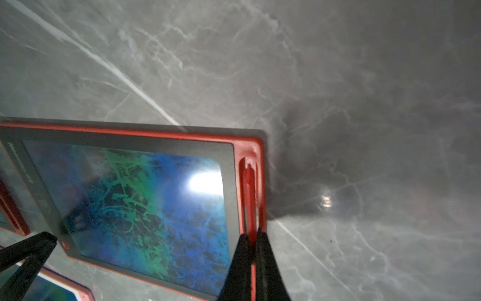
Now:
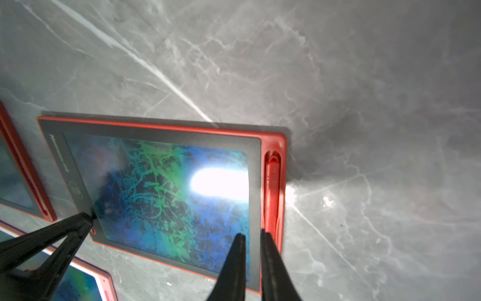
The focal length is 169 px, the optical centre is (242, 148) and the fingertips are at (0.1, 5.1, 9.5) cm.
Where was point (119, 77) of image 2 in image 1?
[74, 76]
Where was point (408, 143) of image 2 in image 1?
[405, 146]
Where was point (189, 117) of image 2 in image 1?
[154, 120]
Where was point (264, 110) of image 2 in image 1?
[236, 111]
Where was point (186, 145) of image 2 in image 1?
[152, 152]
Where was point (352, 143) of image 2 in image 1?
[339, 147]
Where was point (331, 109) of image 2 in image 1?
[313, 107]
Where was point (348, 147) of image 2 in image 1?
[335, 152]
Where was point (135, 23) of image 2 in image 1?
[84, 12]
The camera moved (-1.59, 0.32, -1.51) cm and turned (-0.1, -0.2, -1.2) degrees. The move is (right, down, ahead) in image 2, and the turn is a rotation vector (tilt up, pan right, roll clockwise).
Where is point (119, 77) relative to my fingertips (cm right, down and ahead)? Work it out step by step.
Match in image 1: (74, 76)
Lens distortion: small
With the camera's turn undone = (74, 76) rotated by (0.1, 0.2, 1.2) degrees = (77, 72)
Disparity in x = 77 - 119 = -42 px
Pixels from centre = 77 - 242 = -165 px
Depth = (focal length · move right - pixels from centre · move ahead) / disparity = (169 · (-1.59) - (-165) · (-1.51)) / (-42) = (-268.71 - 249.15) / (-42) = -517.86 / (-42) = 12.3 cm
Right of the camera ≈ -9.0 cm
Down from the camera ≈ -4.9 cm
Offset = (right, down, depth) - fingertips = (-9.0, -4.9, 12.3) - (0.1, 5.1, 9.5) = (-9.1, -10.0, 2.8) cm
Between the fingers? no
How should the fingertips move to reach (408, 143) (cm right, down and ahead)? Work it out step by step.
Match in image 1: (405, 146)
Lens distortion: small
With the camera's turn undone = (405, 146) rotated by (0.1, 0.2, 1.2) degrees = (406, 149)
Disparity in y = 149 - 143 = 6 px, too small to triangulate
Estimated depth ≈ 9.0 cm
Right of the camera = (x - centre x) · depth / focal length = (408 - 242) · 9.0 / 169 = 8.8 cm
Down from the camera = (y - centre y) · depth / focal length = (143 - 148) · 9.0 / 169 = -0.3 cm
Offset = (right, down, depth) - fingertips = (8.8, -0.3, 9.0) - (0.1, 5.1, 9.5) = (8.7, -5.4, -0.5) cm
Between the fingers? no
